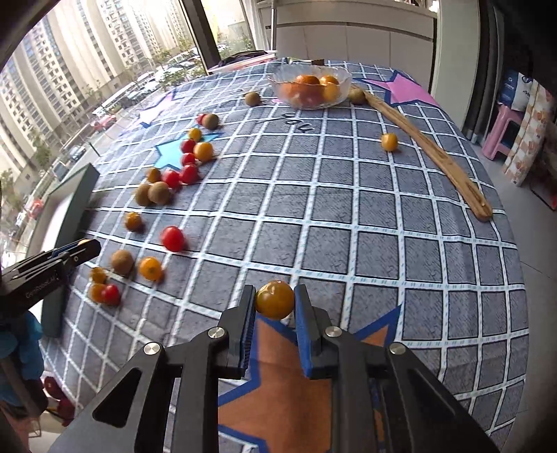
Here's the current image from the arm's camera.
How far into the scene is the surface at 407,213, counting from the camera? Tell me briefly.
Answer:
The surface at 407,213 is at a depth of 15.7 centimeters.
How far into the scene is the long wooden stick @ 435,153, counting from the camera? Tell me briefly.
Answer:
The long wooden stick @ 435,153 is at a depth of 17.5 centimeters.
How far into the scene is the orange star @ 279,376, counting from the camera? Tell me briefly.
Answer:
The orange star @ 279,376 is at a depth of 11.5 centimeters.
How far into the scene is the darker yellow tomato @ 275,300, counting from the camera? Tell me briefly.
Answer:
The darker yellow tomato @ 275,300 is at a depth of 10.7 centimeters.
